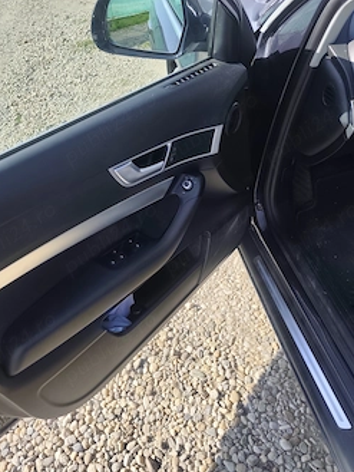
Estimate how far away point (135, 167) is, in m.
0.682
